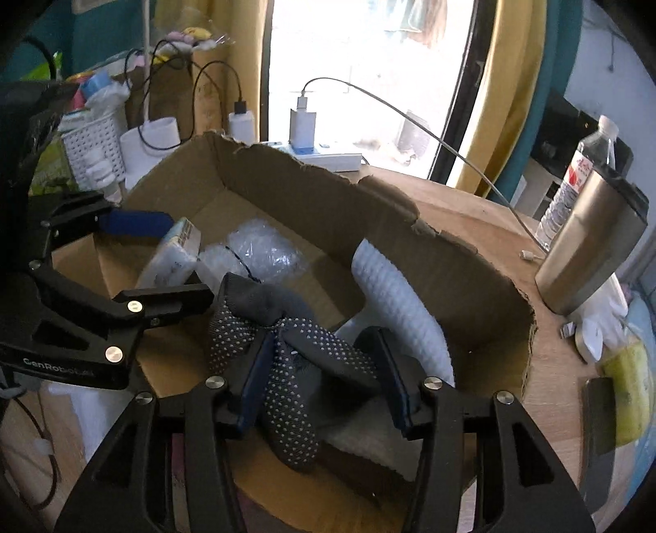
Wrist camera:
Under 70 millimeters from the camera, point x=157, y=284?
No
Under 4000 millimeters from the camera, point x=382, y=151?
Yes
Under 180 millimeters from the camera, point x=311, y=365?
Yes
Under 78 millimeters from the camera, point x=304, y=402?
No
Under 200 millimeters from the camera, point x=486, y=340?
Yes
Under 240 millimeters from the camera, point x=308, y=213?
Yes
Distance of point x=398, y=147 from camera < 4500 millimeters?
Yes
